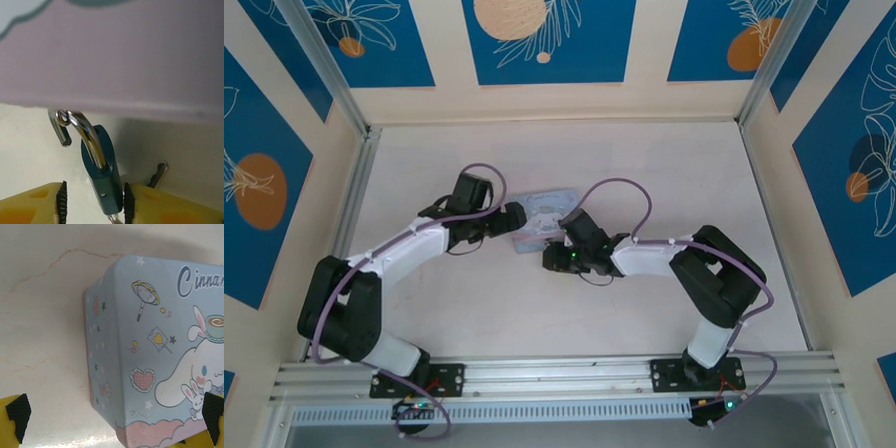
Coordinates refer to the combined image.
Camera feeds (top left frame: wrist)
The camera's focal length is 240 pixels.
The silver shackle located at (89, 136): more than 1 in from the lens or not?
Yes.
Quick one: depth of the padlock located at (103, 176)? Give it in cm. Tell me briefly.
The padlock located at (103, 176) sits 8.3 cm from the camera.
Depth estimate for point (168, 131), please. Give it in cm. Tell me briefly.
In camera coordinates, point (168, 131) has a depth of 9.6 cm.
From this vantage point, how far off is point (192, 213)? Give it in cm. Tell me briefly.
Measured from the camera, point (192, 213) is 7.1 cm away.
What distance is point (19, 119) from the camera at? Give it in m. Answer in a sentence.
The estimated depth of point (19, 119) from the camera is 0.140 m.
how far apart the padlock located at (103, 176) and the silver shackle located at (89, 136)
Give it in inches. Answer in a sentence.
The distance from the padlock located at (103, 176) to the silver shackle located at (89, 136) is 0.6 in.
